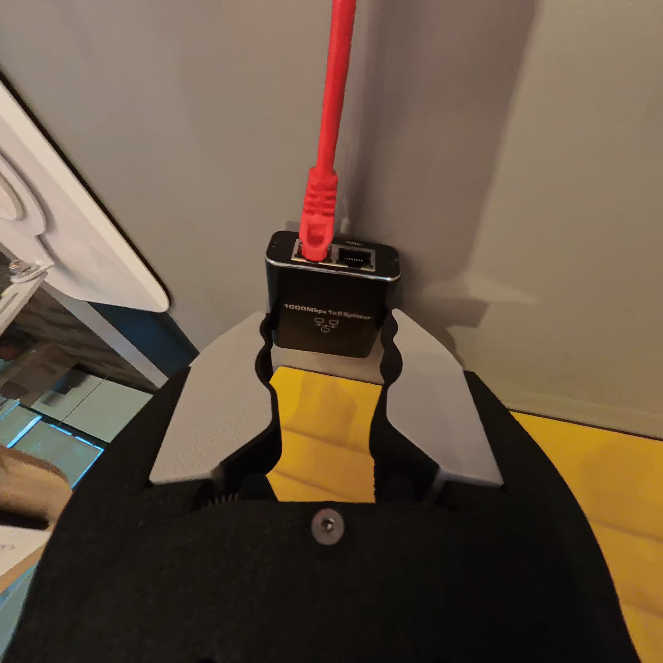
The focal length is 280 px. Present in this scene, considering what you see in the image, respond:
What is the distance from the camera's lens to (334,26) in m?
0.063

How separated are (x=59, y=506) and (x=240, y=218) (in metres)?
0.196

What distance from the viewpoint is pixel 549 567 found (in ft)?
0.158

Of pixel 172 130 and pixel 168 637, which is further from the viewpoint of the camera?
pixel 172 130

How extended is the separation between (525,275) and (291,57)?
10.8cm

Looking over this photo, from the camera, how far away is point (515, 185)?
8.7 centimetres

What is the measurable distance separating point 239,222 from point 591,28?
0.418 ft

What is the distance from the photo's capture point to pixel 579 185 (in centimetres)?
8.2

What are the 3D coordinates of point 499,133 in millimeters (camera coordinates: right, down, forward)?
(48, -57, 79)

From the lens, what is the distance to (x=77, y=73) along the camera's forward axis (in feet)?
0.359

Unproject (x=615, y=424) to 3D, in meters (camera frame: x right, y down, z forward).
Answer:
(0.150, 0.049, 0.147)

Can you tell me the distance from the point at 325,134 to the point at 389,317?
6.7cm

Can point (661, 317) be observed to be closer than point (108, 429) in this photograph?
Yes

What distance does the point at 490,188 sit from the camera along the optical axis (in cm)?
9.0

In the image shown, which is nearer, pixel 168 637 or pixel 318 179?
pixel 168 637

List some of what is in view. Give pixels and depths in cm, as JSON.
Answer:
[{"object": "grey wall", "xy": [179, 143], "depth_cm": 11.7}, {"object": "black switch", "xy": [328, 305], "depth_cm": 11.5}]

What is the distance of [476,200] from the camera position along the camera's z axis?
0.094 metres

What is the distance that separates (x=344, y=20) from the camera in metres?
0.062
